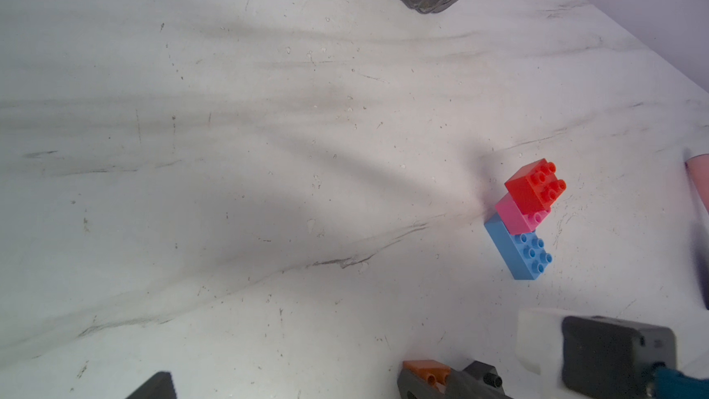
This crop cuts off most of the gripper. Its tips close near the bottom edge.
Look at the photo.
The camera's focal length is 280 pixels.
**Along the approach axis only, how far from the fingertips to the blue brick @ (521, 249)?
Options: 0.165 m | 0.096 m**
0.165 m

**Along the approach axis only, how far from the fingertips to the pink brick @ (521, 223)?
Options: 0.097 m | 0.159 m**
0.159 m

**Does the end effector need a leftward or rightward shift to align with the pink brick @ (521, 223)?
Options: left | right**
right

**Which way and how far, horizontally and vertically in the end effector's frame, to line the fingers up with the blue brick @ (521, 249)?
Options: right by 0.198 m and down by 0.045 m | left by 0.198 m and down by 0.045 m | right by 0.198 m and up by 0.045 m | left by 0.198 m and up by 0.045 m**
right by 0.198 m and down by 0.045 m

